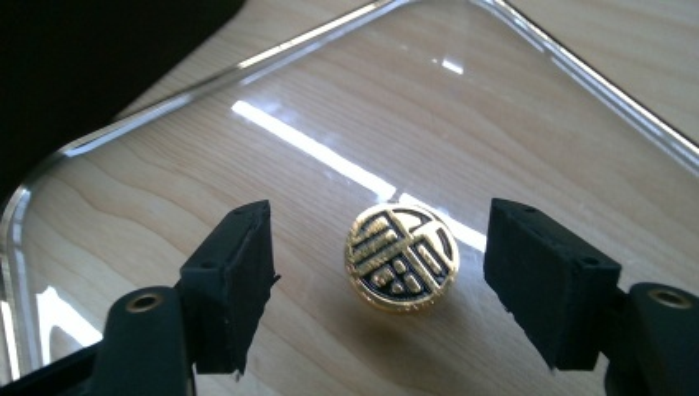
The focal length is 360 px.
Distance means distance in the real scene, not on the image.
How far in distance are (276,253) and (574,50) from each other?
17.0 cm

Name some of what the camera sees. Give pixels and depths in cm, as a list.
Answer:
- lid [347, 108]: 16.6 cm

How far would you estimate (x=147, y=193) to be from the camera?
15.2 centimetres

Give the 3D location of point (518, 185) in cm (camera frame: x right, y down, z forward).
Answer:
(6.8, -0.5, 14.3)

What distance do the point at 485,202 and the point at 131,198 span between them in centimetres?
14.6

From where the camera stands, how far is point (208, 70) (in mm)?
183

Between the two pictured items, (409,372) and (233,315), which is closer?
(233,315)

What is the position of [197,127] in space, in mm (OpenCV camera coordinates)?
(-71, -32, 166)

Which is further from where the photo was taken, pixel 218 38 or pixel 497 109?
pixel 218 38

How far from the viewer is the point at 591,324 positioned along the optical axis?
67mm

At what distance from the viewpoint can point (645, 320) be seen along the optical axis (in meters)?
0.056

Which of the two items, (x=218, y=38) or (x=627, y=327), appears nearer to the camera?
(x=627, y=327)

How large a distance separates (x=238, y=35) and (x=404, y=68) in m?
0.093

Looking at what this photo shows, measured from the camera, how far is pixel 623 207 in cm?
13.6

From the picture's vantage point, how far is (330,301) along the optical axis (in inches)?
4.99

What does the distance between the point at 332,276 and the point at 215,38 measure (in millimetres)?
147

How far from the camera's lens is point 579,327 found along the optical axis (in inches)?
2.64

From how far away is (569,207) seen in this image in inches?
5.40
